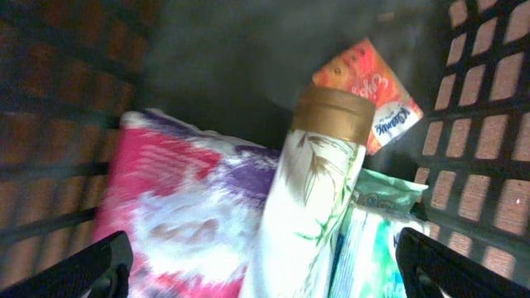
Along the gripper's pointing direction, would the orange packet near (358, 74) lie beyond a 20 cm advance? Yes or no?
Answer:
No.
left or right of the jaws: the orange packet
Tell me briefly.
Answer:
Hmm, right.
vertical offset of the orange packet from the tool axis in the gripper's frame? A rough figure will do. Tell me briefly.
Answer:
4 cm up in the tool frame.
